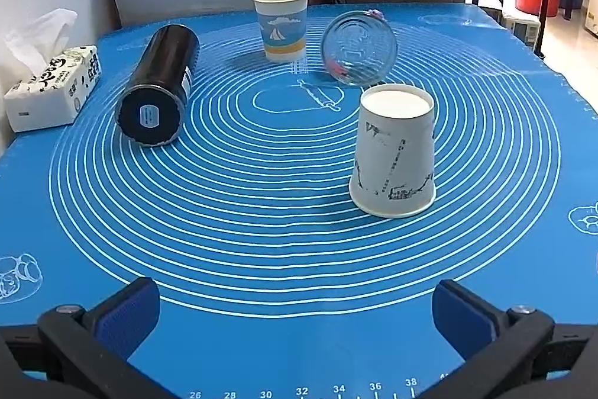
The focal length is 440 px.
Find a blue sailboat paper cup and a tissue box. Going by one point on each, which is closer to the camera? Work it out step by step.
Blue sailboat paper cup: at (282, 6), depth ≈ 49.9 cm
Tissue box: at (48, 100), depth ≈ 44.4 cm
Comparison: 44.4 < 49.9
Closer to the camera: tissue box
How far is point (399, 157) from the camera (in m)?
0.293
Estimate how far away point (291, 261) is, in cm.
29.5
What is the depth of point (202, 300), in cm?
27.1
